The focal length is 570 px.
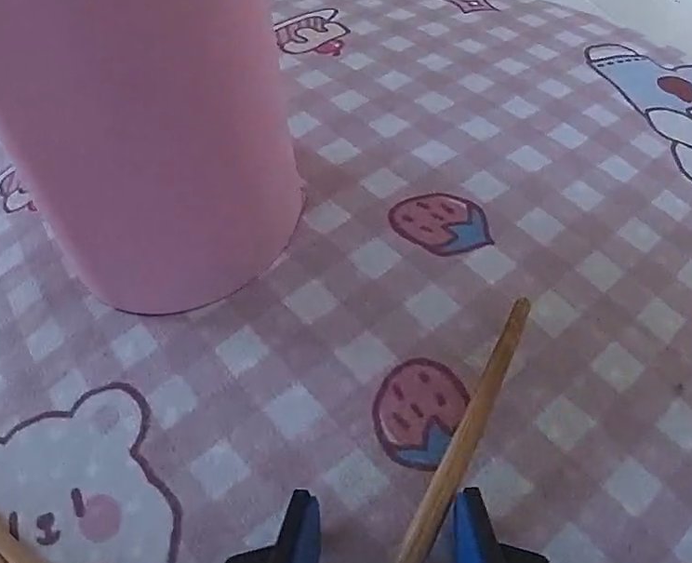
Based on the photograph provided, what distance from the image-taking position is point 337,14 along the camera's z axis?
281mm

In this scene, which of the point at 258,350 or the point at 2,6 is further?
the point at 258,350

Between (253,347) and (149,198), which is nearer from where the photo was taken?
(149,198)

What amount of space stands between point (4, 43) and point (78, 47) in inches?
0.65

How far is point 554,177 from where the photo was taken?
188 millimetres

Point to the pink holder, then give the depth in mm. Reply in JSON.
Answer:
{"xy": [132, 105], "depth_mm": 112}

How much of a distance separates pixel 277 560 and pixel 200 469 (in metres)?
0.05

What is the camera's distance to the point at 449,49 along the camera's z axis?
0.25 meters

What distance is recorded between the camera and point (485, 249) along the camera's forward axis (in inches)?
6.65

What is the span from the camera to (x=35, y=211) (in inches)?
7.96

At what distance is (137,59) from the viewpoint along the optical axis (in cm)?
10.5

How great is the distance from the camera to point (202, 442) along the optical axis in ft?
0.45

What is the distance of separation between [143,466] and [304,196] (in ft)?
0.33

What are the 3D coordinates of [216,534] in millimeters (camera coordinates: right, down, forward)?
(-31, 57, 121)

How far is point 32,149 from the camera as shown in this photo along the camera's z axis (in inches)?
4.62

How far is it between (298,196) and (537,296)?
0.08m

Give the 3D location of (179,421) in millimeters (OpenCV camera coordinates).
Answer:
(-44, 35, 141)

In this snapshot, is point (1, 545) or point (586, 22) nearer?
point (1, 545)
